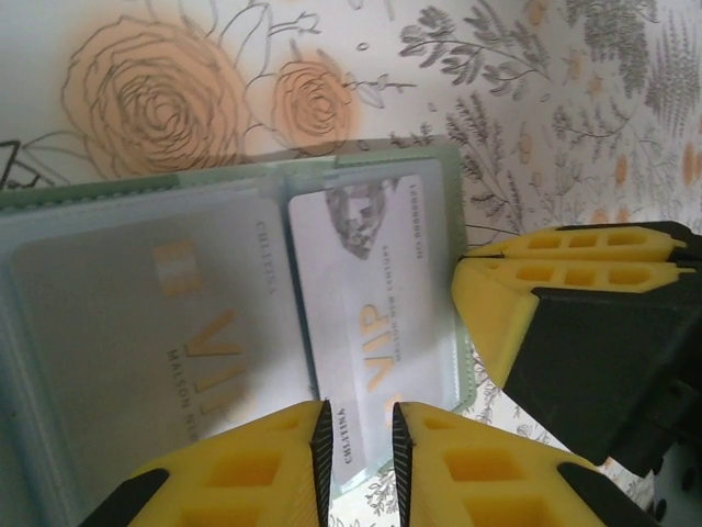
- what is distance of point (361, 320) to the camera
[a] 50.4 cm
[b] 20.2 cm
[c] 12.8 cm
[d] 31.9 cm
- [c]
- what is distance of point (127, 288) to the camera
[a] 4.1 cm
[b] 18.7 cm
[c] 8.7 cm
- [c]
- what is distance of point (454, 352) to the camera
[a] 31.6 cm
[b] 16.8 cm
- [b]
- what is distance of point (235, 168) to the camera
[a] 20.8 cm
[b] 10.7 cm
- [b]
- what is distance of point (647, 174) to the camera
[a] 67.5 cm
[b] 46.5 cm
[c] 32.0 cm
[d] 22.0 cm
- [c]
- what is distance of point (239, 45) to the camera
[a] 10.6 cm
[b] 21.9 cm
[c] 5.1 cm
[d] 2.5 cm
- [a]
